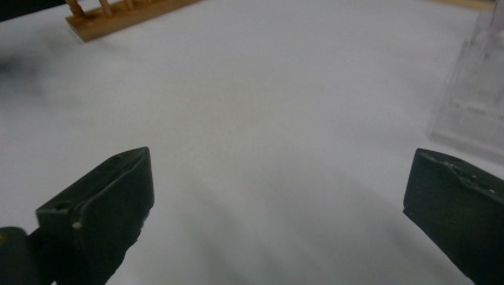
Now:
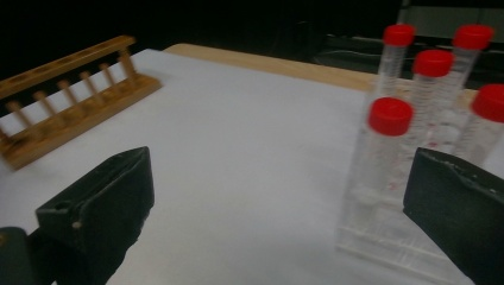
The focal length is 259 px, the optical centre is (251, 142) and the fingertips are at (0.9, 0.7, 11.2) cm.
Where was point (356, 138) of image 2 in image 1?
[458, 48]
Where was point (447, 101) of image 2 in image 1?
out of view
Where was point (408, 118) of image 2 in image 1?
out of view
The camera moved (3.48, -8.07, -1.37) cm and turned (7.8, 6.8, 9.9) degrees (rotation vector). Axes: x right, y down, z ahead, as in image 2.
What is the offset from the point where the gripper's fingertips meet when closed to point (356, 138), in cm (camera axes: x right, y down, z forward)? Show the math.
In image 1: (458, 48)
Lens distortion: small
With the camera's turn undone = (458, 48) rotated by (-7.8, -6.8, -9.9) degrees = (391, 64)
Parallax in y = 64 - 138 = -74 px
Pixels from centre = 64 - 142 = -78 px
Depth = (focal length × move down - pixels from centre × move ahead) / parallax = (259 × (-8.07) - (-78) × (-1.37)) / (-74) = (-2090.13 - 106.86) / (-74) = -2196.99 / (-74) = 29.7 cm
Right of the camera = (x - centre x) × depth / focal length = (356 - 251) × 29.7 / 259 = 12.0 cm
Down from the camera = (y - centre y) × depth / focal length = (138 - 142) × 29.7 / 259 = -0.5 cm
Offset = (right, down, depth) - fingertips = (12.0, -0.5, 29.7) - (0.9, 0.7, 11.2) = (11.1, -1.2, 18.5) cm
Between the fingers? no
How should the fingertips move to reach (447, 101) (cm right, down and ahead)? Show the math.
In image 1: out of view, so can't triangulate
Estimated depth ≈ 22.1 cm
Right of the camera ≈ 16.9 cm
Down from the camera ≈ -3.5 cm
Offset = (right, down, depth) - fingertips = (16.9, -3.5, 22.1) - (0.9, 0.7, 11.2) = (16.0, -4.2, 10.9) cm
Between the fingers? no
